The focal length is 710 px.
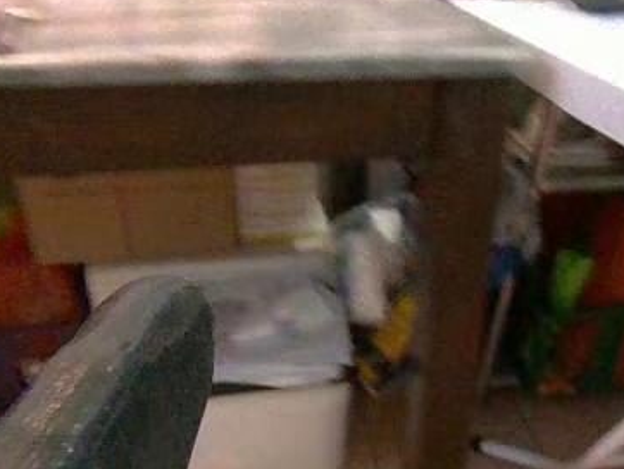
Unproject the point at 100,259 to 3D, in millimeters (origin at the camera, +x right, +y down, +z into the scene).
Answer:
(-318, 40, 1108)

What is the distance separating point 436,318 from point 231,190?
0.504m

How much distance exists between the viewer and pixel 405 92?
56.9cm

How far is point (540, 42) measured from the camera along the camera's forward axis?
1.996 feet

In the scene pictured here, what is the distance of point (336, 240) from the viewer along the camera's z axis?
3.802ft

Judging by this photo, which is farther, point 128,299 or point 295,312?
point 295,312

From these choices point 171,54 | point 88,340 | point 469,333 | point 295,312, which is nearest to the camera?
point 88,340

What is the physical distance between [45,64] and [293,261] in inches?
25.26

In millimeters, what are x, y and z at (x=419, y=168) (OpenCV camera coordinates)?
(98, -60, 633)

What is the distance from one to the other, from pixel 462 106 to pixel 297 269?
1.897 feet

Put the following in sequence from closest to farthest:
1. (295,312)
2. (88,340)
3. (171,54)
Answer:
(88,340), (171,54), (295,312)

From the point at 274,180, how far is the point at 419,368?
1.619ft

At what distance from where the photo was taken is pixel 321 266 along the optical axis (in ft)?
3.676

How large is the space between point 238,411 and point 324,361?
13.8 centimetres

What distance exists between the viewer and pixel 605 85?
1.599 ft

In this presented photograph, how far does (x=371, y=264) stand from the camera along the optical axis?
1074mm

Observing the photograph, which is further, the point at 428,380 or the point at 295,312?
the point at 295,312

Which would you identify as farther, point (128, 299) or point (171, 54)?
point (171, 54)

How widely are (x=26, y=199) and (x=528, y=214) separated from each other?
0.709 metres

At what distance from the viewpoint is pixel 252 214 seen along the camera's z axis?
115.1 centimetres

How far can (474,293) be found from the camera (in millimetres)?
682

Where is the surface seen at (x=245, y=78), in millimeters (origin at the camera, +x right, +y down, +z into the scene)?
(-47, -115, 534)

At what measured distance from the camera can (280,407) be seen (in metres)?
0.968
